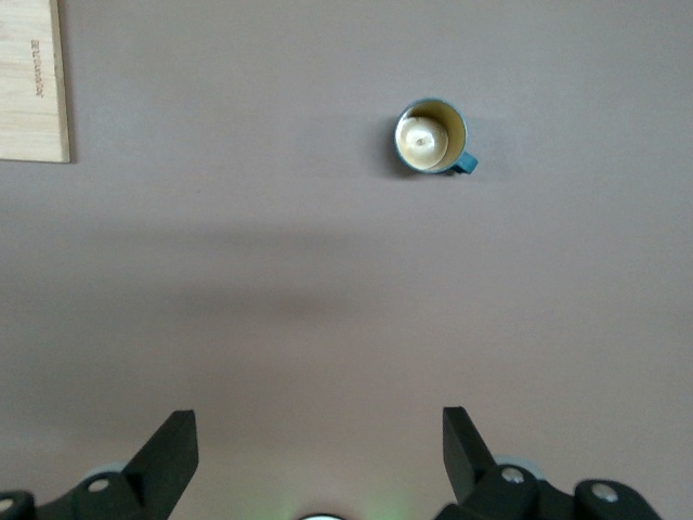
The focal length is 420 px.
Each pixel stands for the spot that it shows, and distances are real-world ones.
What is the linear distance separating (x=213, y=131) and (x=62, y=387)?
47.5cm

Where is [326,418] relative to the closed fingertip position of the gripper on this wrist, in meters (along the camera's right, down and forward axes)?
(-0.024, 0.183, 0.484)

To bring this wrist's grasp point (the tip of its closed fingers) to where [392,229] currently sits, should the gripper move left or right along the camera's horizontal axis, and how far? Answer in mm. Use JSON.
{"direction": "right", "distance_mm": 71}

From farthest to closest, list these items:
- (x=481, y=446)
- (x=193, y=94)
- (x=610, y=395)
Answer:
1. (x=610, y=395)
2. (x=193, y=94)
3. (x=481, y=446)

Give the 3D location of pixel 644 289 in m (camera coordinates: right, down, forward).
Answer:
(0.415, 0.039, 0.583)

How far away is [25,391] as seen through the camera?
2.192ft

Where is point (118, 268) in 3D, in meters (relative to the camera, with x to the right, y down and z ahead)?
(-0.343, 0.009, 0.620)

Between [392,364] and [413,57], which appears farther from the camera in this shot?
[392,364]

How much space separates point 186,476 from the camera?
0.141 m

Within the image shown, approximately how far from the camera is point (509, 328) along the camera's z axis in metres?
0.604

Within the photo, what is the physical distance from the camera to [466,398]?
0.628 m

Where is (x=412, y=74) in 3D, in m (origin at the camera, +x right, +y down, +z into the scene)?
(0.082, -0.245, 0.546)

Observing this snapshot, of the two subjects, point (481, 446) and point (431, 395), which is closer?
point (481, 446)

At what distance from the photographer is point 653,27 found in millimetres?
519

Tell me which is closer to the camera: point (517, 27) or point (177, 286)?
point (517, 27)

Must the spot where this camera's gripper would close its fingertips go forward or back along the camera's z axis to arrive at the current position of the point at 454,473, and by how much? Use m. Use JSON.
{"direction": "back", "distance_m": 0.033}

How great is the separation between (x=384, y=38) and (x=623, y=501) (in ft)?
1.848

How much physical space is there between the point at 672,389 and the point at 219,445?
69.4 centimetres

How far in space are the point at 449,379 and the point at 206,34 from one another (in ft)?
1.937

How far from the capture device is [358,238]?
591 millimetres

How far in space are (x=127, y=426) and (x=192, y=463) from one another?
0.630 m

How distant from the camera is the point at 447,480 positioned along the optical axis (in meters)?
0.656

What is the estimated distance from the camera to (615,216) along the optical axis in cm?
56.6

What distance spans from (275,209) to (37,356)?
45.3cm

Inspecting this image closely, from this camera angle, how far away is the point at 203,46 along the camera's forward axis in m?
0.554

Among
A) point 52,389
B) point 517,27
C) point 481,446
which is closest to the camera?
point 481,446

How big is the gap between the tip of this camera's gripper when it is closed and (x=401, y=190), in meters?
0.449
